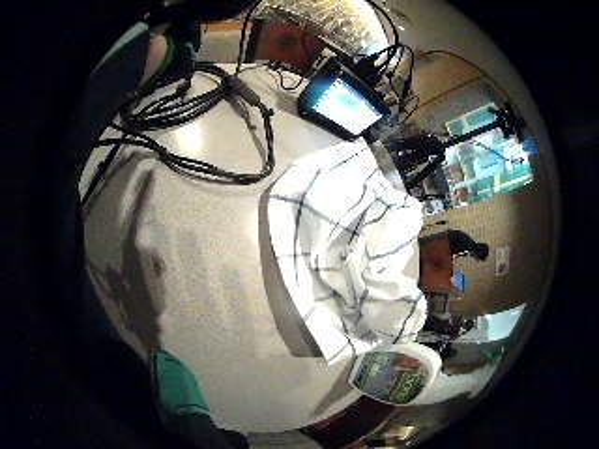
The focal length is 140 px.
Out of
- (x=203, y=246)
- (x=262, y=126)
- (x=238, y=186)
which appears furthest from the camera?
(x=262, y=126)

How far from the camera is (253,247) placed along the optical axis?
0.13 meters

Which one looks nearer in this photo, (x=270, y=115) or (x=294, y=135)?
(x=270, y=115)

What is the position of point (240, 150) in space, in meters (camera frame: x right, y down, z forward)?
(-0.073, -0.076, 0.144)

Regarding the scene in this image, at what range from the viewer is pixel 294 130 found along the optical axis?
0.20 meters

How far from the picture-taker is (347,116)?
0.21 metres

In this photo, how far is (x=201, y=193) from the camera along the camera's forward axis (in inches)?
4.40

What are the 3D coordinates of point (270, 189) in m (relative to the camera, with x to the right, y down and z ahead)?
(-0.032, -0.025, 0.133)

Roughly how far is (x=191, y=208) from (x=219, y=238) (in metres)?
0.04

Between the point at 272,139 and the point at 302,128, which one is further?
the point at 302,128

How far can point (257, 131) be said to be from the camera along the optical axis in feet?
0.54

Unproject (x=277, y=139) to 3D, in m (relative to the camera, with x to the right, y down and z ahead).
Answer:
(-0.035, -0.105, 0.176)

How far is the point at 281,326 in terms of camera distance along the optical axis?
4.69 inches

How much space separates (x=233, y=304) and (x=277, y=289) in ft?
0.14

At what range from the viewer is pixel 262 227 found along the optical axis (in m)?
0.13

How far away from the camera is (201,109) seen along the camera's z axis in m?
0.12

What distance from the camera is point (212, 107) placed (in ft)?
0.44

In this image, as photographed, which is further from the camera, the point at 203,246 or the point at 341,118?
the point at 341,118

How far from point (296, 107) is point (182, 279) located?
298mm

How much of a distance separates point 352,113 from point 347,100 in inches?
1.16

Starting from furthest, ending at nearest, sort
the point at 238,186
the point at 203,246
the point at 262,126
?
the point at 262,126
the point at 238,186
the point at 203,246

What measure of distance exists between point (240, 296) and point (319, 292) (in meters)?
0.08

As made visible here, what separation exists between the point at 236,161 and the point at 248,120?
0.240 ft
